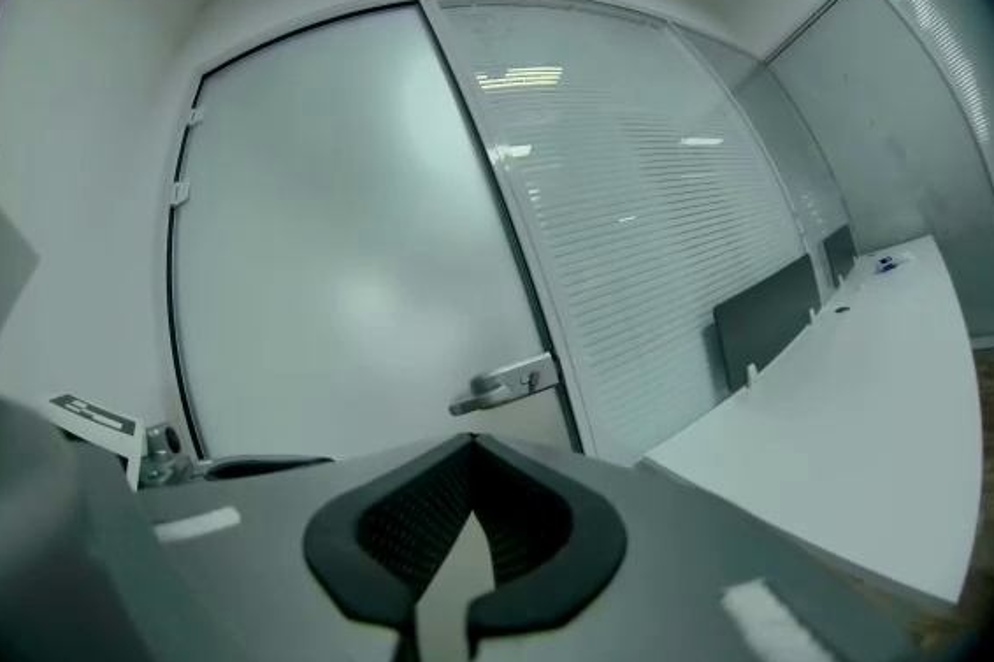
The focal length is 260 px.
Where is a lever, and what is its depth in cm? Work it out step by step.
Location: (508, 383)
Edges: (449, 404), (556, 368)
Size in the image = √((556 - 449)² + (404 - 368)²) = 113 px
True size ≈ 22.2 cm
Distance from the camera = focal length · true size / size in the image = 260 · 22.2 / 113 = 51.1 cm
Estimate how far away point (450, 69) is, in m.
0.60
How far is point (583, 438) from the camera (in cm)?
48.3
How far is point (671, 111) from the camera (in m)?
0.65
